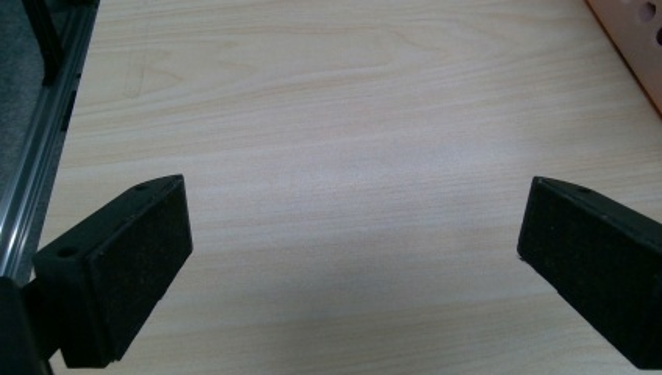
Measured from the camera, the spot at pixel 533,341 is 126 mm away.
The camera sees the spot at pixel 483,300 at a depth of 133 mm.
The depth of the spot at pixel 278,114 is 172 mm.
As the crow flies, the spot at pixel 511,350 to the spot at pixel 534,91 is 123 mm.
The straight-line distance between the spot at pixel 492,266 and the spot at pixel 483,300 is 15 mm.
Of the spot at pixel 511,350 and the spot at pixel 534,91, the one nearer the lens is the spot at pixel 511,350.
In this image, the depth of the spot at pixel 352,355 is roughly 127 mm.
